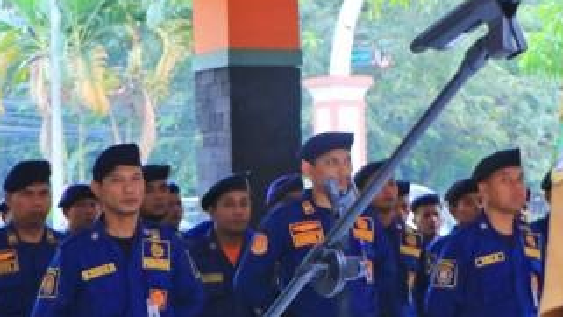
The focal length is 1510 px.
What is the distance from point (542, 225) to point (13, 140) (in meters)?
29.9

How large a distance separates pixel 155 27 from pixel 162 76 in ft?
3.66

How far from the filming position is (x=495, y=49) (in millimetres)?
2788

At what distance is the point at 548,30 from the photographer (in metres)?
20.2

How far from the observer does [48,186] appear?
7.81 metres

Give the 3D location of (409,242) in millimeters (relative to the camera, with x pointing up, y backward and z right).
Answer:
(-451, -8132, 686)

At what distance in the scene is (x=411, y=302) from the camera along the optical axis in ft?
25.7

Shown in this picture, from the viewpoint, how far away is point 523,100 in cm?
3534

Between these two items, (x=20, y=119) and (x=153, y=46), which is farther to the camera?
(x=20, y=119)

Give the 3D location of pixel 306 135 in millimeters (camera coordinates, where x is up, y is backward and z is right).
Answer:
(518, -34221, 554)

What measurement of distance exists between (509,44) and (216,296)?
16.9ft

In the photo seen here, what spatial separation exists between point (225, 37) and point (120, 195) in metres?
5.10

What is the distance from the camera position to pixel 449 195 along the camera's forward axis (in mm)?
9194

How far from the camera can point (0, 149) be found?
3633 cm

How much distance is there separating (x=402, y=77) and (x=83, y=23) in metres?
9.66

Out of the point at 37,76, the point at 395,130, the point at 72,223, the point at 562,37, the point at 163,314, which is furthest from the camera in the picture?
the point at 395,130

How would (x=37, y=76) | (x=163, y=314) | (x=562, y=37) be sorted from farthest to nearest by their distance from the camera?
(x=37, y=76), (x=562, y=37), (x=163, y=314)

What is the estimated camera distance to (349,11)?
2616cm

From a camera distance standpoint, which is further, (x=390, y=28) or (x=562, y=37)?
(x=390, y=28)

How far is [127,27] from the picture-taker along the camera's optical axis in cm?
2867

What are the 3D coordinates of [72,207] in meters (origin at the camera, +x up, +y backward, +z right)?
(-0.26, -8.08, -1.12)

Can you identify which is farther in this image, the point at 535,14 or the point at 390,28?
the point at 390,28

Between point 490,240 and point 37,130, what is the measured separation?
1206 inches
